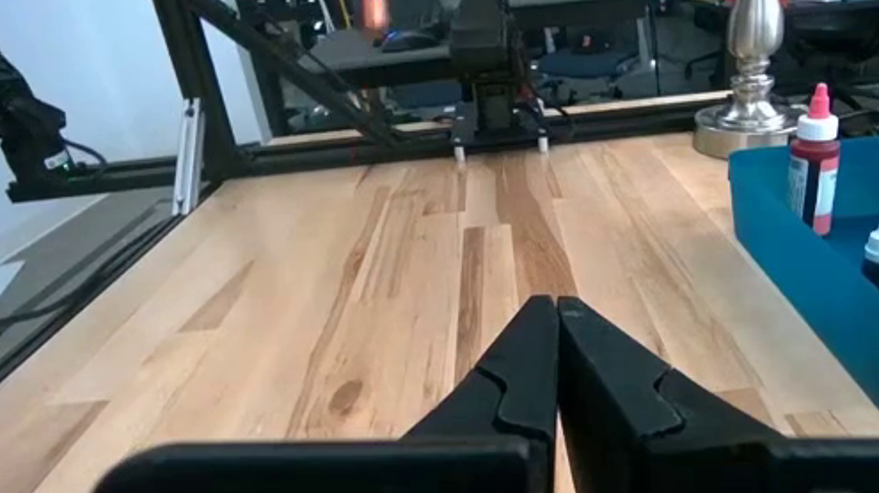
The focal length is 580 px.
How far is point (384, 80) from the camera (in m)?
1.174
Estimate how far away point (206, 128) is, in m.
0.720
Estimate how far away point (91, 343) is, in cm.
43.4
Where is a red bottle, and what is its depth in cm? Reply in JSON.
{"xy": [812, 171], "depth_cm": 44.0}
